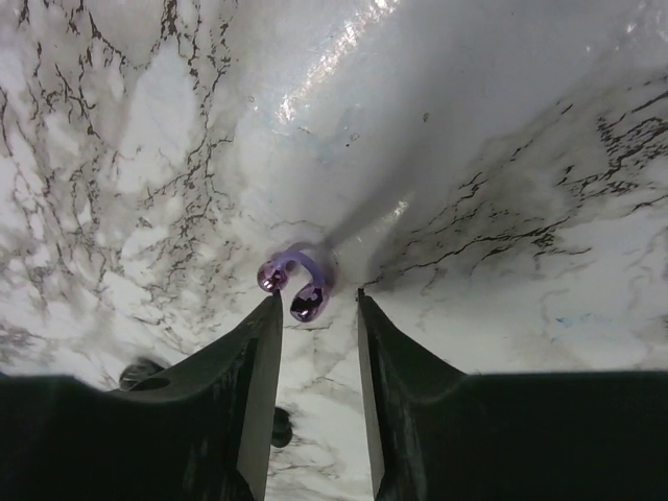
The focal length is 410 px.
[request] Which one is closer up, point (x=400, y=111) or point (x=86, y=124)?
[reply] The nearer to the camera, of point (x=400, y=111) and point (x=86, y=124), is point (x=400, y=111).
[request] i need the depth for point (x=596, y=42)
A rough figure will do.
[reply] From the viewpoint of this photo, point (x=596, y=42) is 83 mm away.
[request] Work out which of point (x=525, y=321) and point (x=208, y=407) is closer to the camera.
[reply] Between point (x=525, y=321) and point (x=208, y=407), the one that comes first in depth is point (x=208, y=407).
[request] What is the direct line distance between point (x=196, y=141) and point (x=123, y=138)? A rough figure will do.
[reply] The segment joining point (x=196, y=141) and point (x=123, y=138) has a length of 34 mm.
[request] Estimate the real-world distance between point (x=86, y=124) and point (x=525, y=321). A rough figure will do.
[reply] In the real scene, point (x=86, y=124) and point (x=525, y=321) are separated by 176 mm, point to point.
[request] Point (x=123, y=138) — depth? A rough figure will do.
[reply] The range from the camera to point (x=123, y=138) is 152 mm.
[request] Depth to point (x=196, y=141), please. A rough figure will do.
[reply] Point (x=196, y=141) is at a depth of 140 mm.
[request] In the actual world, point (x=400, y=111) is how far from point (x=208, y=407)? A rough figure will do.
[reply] Straight-line distance, point (x=400, y=111) to point (x=208, y=407): 84 mm.
